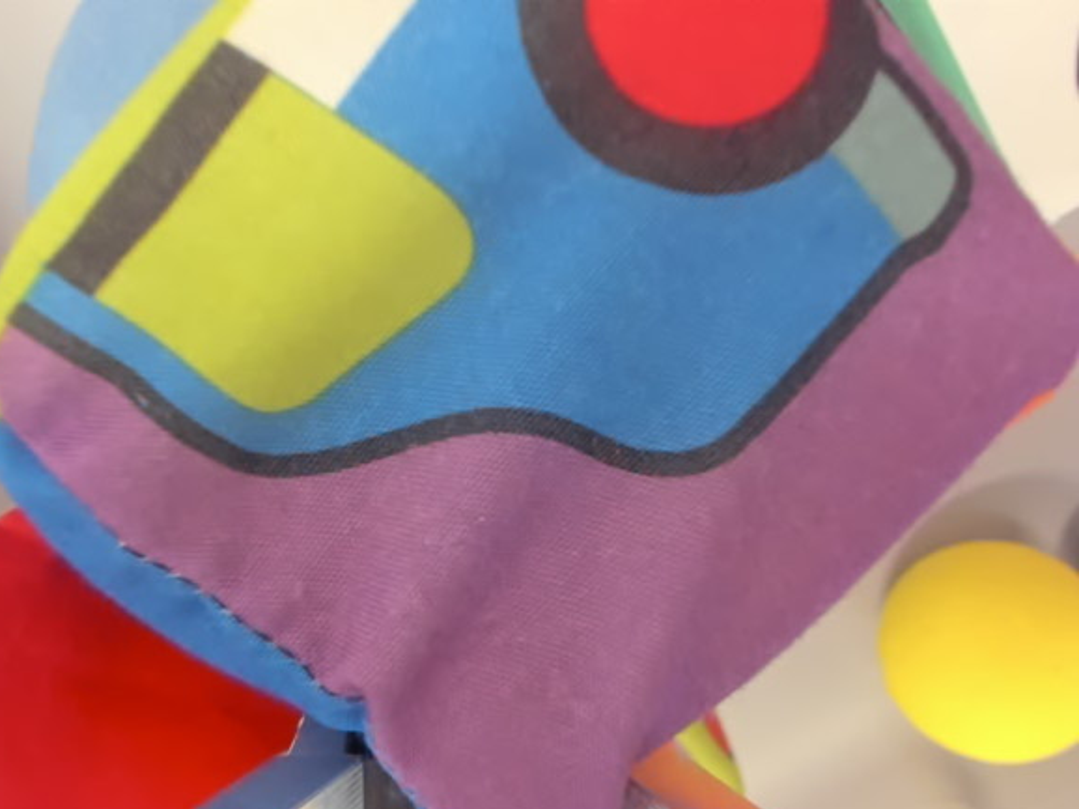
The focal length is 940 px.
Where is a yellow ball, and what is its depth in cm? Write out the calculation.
Position in the image: (982, 649)
Edge pixels: (978, 542), (978, 759)
Span in pixels = 759 - 542 = 217 px
True span ≈ 6.0 cm
Distance from the camera = focal length × true span / span in pixels = 940 × 6.0 / 217 = 26.0 cm
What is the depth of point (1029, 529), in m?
0.292
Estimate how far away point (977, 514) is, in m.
0.290
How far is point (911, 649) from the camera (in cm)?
26.6
